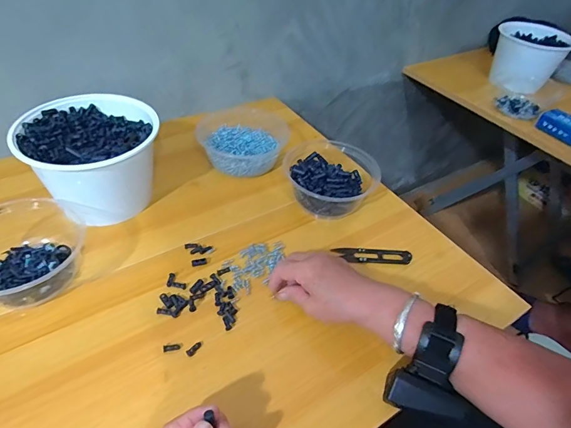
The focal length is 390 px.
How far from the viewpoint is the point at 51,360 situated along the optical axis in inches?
14.48

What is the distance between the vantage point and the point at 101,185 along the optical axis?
0.476 metres

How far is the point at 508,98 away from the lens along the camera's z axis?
2.490 ft

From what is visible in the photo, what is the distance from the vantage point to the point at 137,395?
13.79 inches

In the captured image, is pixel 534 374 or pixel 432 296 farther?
pixel 432 296

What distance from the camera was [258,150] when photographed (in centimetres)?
61.1

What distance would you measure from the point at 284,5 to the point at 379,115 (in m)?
0.371

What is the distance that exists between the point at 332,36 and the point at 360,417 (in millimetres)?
651

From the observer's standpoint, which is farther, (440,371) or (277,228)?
(277,228)

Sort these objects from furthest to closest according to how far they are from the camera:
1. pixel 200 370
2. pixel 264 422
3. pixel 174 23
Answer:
pixel 174 23, pixel 200 370, pixel 264 422

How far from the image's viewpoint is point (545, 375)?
0.304m

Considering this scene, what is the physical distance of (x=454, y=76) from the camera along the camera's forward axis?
2.676ft

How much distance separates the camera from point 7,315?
0.402 metres

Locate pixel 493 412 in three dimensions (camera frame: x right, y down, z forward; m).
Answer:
(0.176, 0.167, 0.326)

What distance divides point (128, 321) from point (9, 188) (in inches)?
11.27

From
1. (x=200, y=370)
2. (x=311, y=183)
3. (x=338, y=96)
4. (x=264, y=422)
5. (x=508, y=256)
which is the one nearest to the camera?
(x=264, y=422)

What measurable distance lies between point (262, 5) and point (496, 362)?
605 mm

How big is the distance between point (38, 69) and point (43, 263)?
31.7 centimetres

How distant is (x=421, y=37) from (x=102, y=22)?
630 mm

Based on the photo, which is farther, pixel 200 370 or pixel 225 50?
pixel 225 50

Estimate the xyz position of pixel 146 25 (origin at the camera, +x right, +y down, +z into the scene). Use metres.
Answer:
(-0.210, -0.285, 0.585)

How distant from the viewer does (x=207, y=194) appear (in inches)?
22.13

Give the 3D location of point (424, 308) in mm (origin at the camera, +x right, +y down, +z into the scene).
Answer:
(132, 90, 365)
